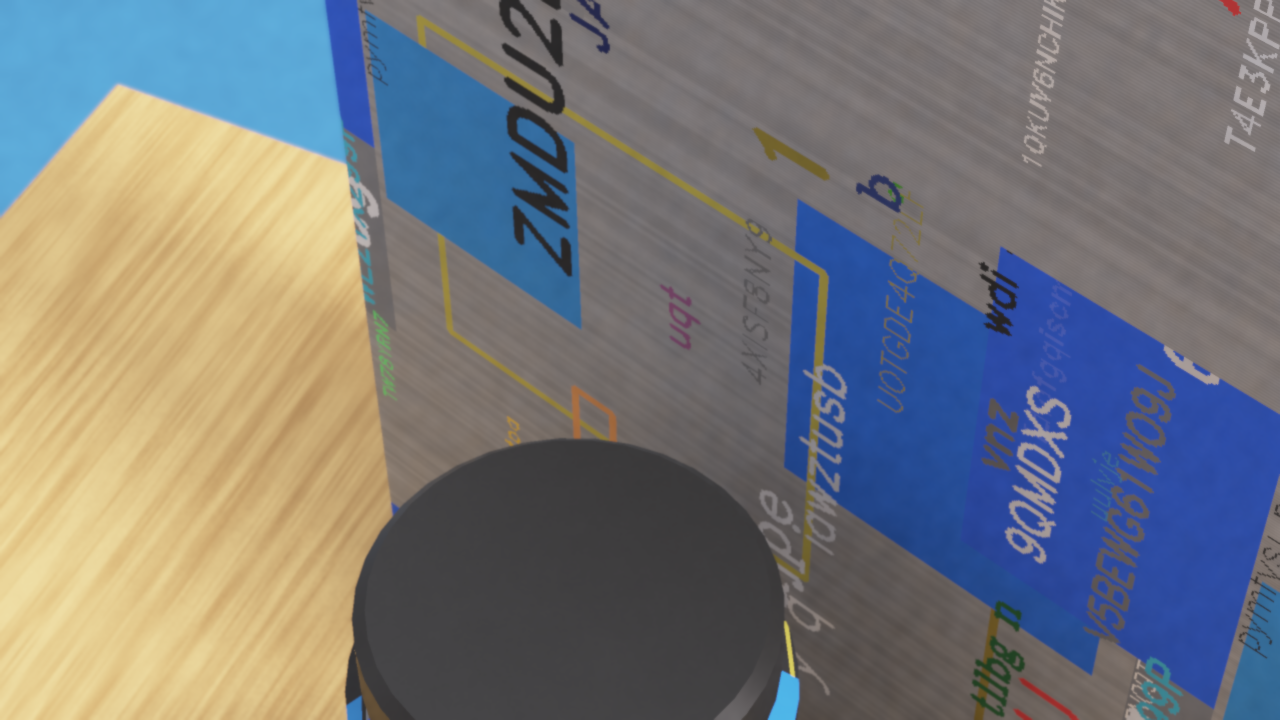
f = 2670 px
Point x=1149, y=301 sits 33.5 centimetres from the camera.
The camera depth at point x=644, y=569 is 37.7 centimetres.
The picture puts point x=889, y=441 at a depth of 39.5 centimetres.
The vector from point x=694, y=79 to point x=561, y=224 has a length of 5.6 centimetres.
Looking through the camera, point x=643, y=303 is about 42.1 centimetres away.
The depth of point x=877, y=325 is 37.9 centimetres.
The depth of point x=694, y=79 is 37.5 centimetres.
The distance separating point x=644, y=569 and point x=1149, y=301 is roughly 8.4 centimetres.
